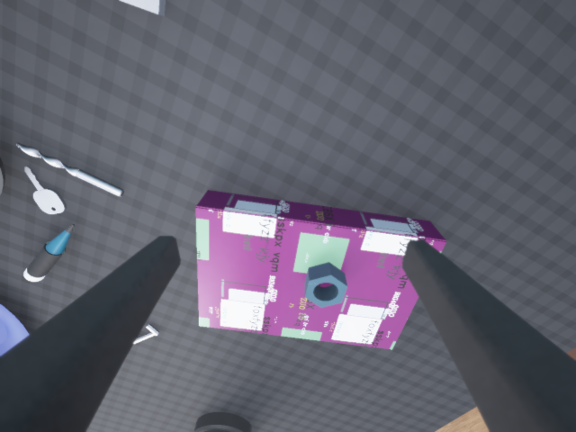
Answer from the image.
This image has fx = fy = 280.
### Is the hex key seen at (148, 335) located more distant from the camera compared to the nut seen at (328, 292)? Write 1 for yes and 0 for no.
1

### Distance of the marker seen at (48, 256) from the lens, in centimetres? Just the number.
26.3

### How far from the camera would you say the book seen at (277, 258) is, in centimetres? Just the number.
23.5

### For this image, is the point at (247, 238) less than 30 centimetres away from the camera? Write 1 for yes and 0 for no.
1

